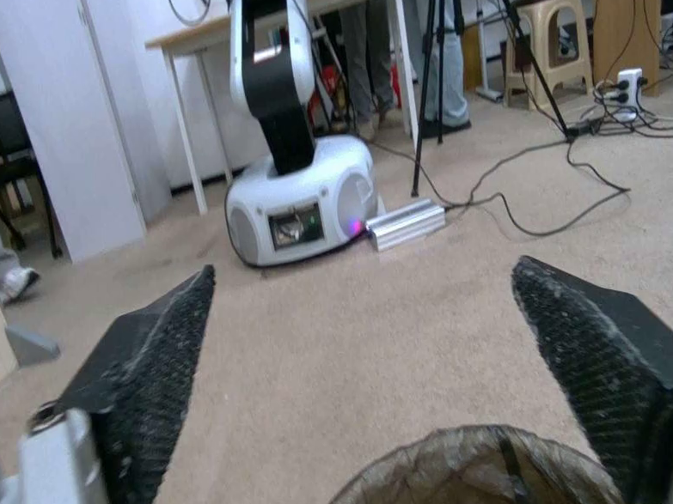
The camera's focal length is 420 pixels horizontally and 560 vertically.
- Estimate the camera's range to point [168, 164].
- Approximately 2199 millimetres.
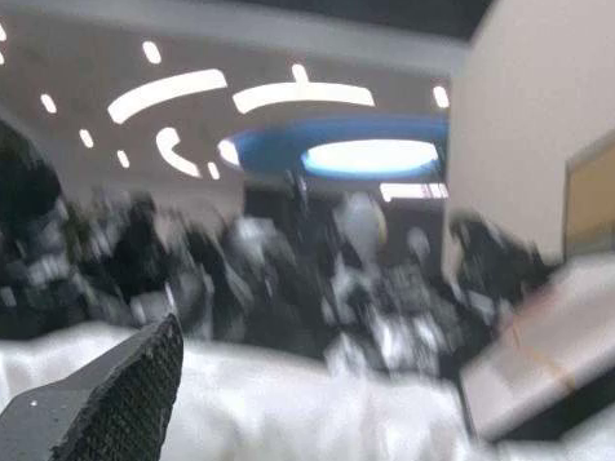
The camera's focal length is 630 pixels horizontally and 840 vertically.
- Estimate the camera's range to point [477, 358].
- Approximately 898 millimetres.
